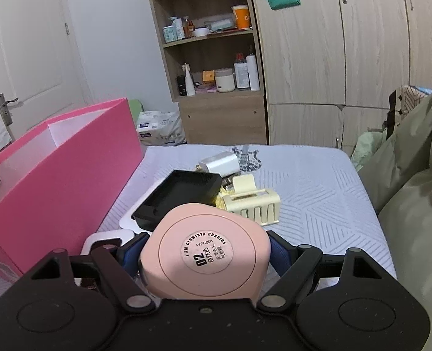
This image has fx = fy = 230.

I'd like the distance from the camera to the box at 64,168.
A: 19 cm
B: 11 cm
A

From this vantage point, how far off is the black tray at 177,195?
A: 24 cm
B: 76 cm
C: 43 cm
A

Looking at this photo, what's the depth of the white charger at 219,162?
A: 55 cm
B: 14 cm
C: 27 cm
C

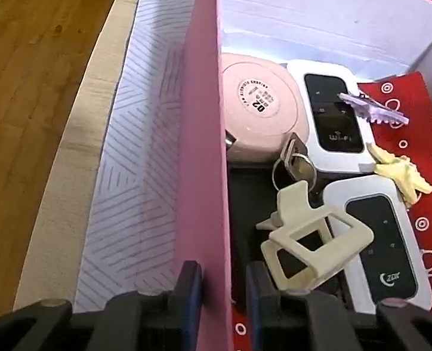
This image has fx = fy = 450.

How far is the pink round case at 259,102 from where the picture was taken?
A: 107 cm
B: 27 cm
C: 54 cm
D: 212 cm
B

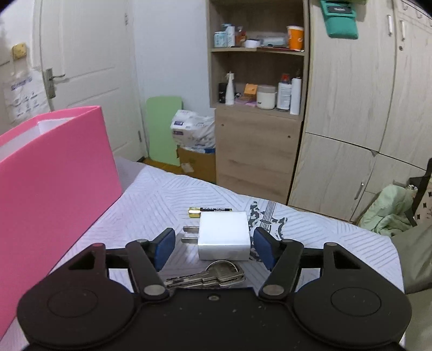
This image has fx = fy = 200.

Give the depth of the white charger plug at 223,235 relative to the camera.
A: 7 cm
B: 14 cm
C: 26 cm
B

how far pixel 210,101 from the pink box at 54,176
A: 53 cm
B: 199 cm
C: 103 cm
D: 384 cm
C

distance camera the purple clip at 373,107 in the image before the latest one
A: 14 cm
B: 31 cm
B

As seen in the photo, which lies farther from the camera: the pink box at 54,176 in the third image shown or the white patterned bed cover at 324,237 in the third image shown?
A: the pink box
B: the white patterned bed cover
B

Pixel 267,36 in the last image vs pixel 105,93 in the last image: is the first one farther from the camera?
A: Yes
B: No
B

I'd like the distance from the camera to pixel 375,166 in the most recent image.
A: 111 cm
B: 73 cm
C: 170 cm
B

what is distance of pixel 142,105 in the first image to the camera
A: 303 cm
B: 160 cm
B

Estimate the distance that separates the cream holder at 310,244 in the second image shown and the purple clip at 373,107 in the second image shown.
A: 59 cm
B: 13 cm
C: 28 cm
B

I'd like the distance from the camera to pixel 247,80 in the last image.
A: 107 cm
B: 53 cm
A

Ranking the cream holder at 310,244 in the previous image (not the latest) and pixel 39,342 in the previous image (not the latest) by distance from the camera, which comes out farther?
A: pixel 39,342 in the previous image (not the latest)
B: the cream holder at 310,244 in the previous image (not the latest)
B

